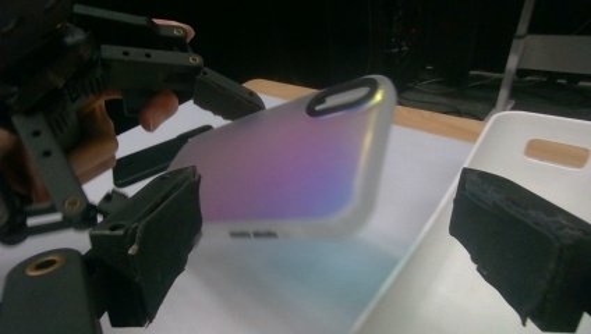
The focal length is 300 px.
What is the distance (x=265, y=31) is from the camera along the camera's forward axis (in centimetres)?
153.5

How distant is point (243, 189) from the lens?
0.123m

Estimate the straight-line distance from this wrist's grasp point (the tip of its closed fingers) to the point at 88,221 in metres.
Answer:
0.088

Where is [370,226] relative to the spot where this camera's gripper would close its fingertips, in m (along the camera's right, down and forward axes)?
(0.066, 0.053, 0.189)

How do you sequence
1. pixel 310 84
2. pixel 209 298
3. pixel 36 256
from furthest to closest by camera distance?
pixel 310 84
pixel 209 298
pixel 36 256

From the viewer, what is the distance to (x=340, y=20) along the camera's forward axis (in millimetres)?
1431

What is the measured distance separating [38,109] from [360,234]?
0.843 ft

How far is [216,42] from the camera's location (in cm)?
138.0

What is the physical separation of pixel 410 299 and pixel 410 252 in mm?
58

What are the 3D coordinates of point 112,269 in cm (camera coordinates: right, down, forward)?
(-3.8, 2.1, 6.2)

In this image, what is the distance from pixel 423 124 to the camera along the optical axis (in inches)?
18.65

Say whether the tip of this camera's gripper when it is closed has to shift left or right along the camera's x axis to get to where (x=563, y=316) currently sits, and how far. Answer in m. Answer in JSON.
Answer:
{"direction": "right", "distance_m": 0.049}

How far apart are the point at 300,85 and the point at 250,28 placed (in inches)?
16.32

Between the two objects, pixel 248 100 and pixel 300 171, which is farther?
pixel 248 100

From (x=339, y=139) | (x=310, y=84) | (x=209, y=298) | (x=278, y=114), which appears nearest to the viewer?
(x=339, y=139)

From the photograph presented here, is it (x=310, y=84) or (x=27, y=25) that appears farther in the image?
(x=310, y=84)

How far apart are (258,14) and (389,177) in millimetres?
1385

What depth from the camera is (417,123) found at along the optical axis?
18.86 inches

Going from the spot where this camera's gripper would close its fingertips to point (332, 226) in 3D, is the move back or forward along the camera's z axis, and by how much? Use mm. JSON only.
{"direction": "back", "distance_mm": 26}

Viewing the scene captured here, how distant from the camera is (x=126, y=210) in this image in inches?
2.67

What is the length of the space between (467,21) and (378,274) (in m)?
1.641

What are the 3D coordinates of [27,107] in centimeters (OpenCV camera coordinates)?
(-10.6, -2.3, 12.0)

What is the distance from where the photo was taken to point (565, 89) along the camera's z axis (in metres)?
1.649

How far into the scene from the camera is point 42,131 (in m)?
0.117

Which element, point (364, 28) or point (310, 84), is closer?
point (364, 28)

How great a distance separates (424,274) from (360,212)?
150 mm

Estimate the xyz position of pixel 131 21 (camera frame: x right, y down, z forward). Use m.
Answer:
(-0.085, -0.076, 0.157)
